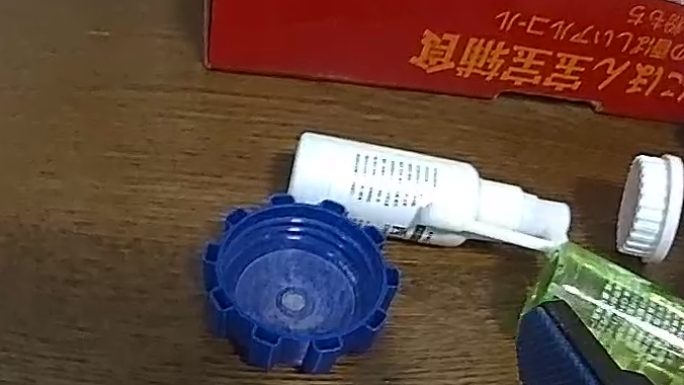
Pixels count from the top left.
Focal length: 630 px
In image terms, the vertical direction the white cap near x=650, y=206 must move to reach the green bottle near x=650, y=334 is down.
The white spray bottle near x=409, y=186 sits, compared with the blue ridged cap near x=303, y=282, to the right in the photo.
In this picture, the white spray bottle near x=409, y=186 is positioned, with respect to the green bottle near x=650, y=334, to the left.
